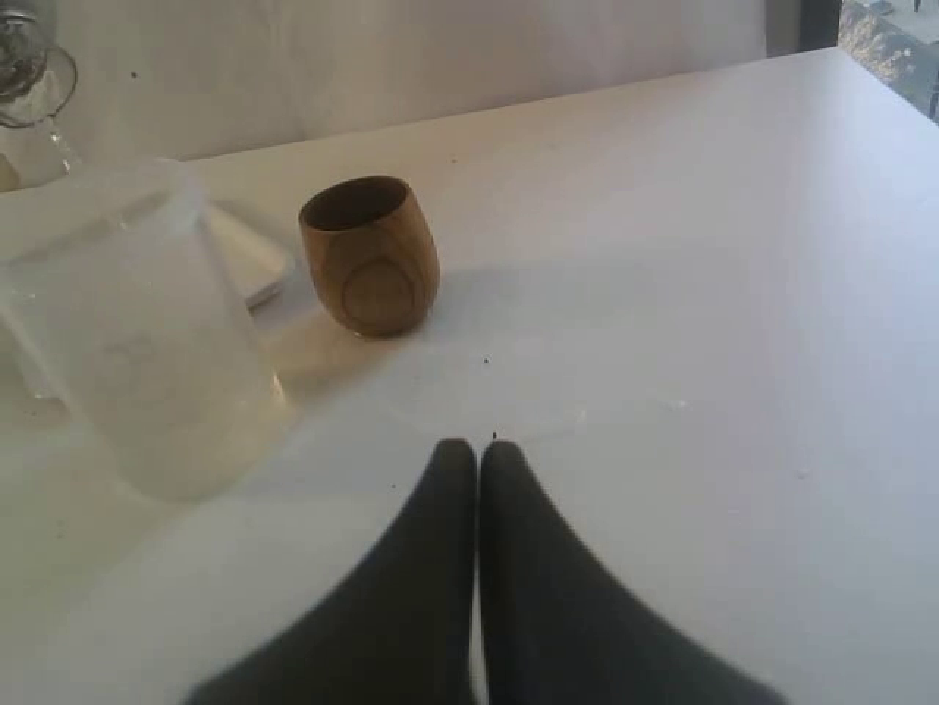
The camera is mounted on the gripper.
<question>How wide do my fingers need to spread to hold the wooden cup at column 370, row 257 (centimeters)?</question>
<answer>7.8cm</answer>
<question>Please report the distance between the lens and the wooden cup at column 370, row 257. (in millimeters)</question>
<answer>424mm</answer>
